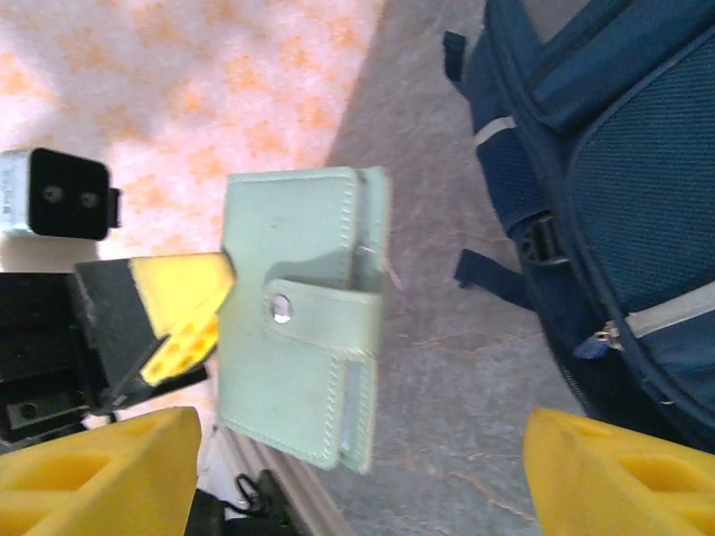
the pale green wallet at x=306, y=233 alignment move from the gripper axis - Left 0.020 m / up 0.013 m.
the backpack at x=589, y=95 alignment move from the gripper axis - Right 0.118 m / up 0.053 m.
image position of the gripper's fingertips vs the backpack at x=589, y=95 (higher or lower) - Lower.
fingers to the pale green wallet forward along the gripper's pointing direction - 0.078 m.
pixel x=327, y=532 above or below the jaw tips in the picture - Below.
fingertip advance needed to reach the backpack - 0.174 m.
